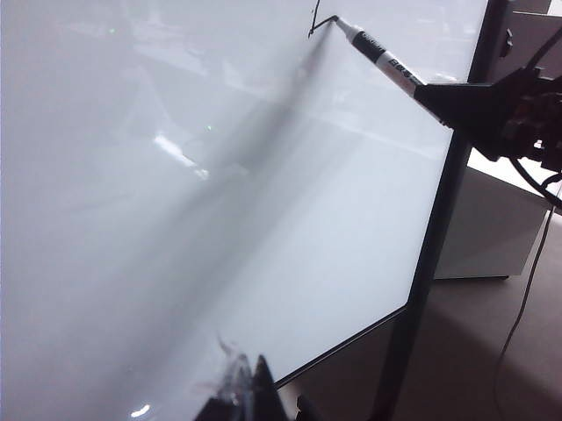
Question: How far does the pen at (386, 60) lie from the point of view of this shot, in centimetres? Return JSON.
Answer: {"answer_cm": 32.0}

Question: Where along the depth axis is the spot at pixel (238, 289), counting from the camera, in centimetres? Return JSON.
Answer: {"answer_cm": 42.4}

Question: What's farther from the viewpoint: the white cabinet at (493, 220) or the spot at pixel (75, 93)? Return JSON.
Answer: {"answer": "white cabinet at (493, 220)"}

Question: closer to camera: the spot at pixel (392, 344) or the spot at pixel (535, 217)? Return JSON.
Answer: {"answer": "spot at pixel (392, 344)"}

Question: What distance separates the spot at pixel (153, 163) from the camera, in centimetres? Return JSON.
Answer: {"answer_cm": 30.2}

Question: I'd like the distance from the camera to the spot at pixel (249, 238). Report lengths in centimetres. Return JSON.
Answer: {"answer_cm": 40.2}

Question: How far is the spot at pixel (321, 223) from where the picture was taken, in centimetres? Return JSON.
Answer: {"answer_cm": 46.4}

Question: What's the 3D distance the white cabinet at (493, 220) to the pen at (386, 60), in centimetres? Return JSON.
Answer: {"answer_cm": 170.7}

